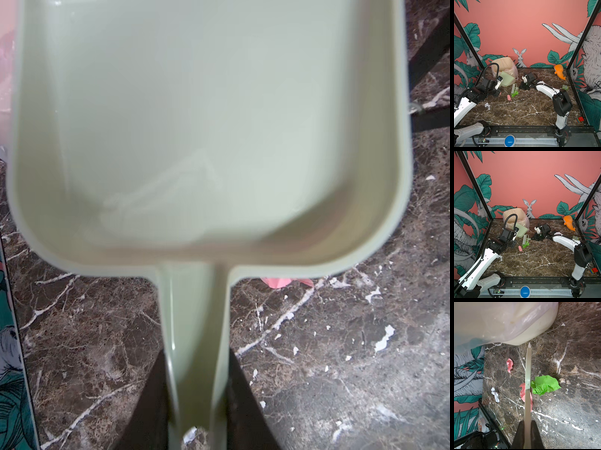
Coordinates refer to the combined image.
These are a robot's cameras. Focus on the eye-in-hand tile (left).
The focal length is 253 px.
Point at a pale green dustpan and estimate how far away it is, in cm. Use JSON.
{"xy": [194, 116], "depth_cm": 9.6}
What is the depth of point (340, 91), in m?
0.087
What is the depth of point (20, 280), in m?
0.440
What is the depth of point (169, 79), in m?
0.098
